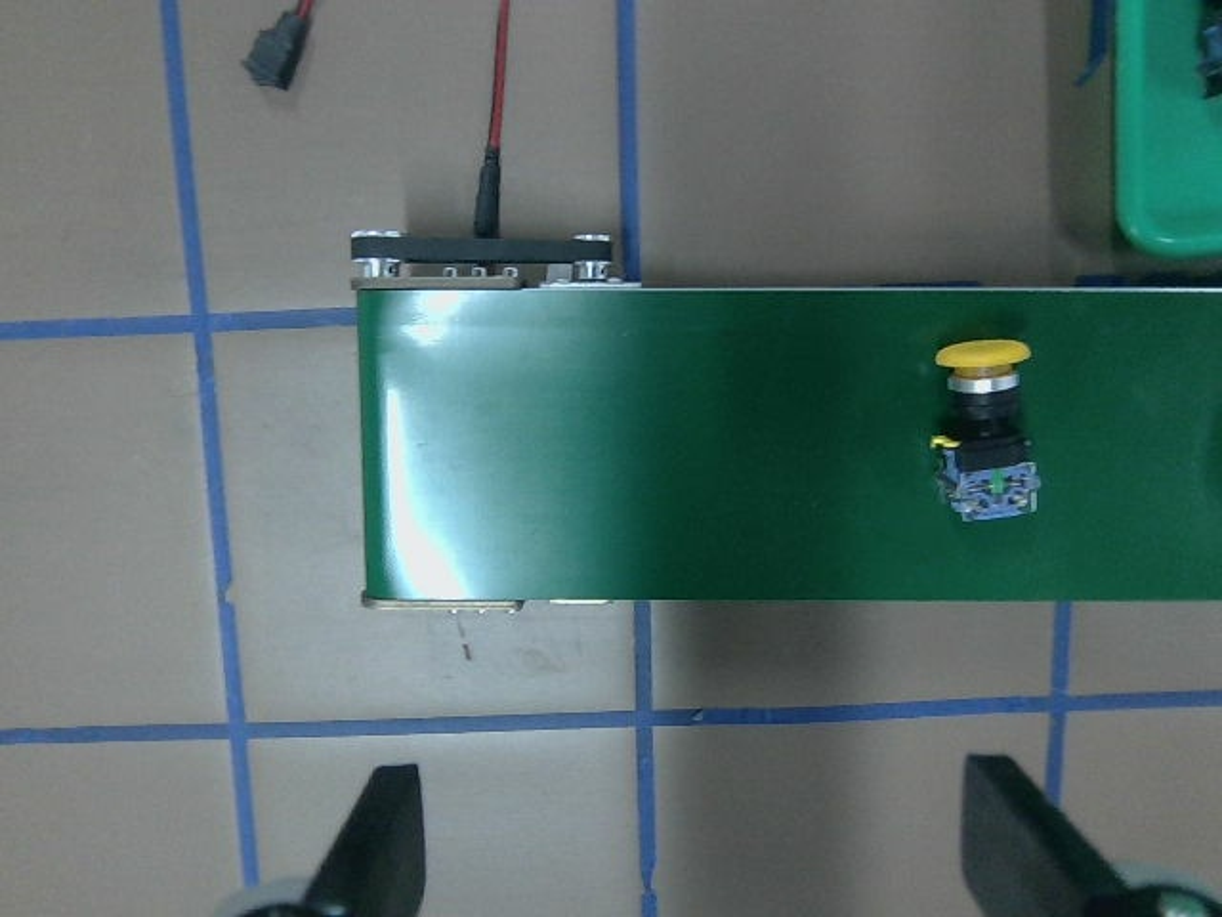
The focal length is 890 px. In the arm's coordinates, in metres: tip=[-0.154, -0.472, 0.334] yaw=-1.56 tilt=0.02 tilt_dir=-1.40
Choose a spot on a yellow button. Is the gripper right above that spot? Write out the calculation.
Yellow button: at (974, 354)
Spot straight below the gripper: (633, 520)
Offset right in the image ≈ 0.157 m
Offset up in the image ≈ 0.076 m
Image right, in the arm's axes = (cos(yaw), sin(yaw)) = (cos(-1.56), sin(-1.56)) = (0.011, -1.000)
Image up, in the arm's axes = (-sin(yaw), cos(yaw)) = (1.000, 0.011)
Move = offset right · image right + offset up · image up = 0.157 · (0.011, -1.000) + 0.076 · (1.000, 0.011) = (0.078, -0.156) m
New position = tip + move = (-0.154, -0.472) + (0.078, -0.156) = (-0.076, -0.628) m
Length of the move = √(0.078² + (-0.156)²) = 0.174 m
Lined up (within 0.02 m)? 0.174 ≥ 0.02, so no
